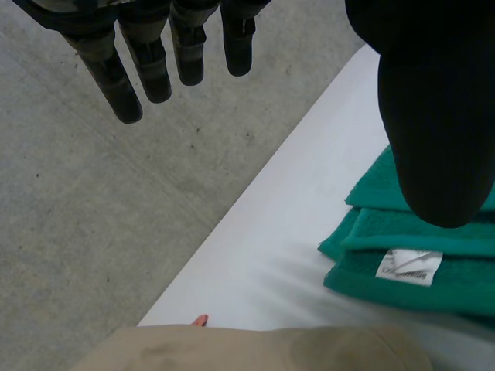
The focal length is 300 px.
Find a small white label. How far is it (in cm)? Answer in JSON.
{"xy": [413, 267], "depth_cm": 23.1}
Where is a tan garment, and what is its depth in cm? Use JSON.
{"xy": [160, 348], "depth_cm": 29.0}
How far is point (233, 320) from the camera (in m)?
0.350
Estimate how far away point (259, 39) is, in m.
0.728
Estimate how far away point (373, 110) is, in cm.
47.2
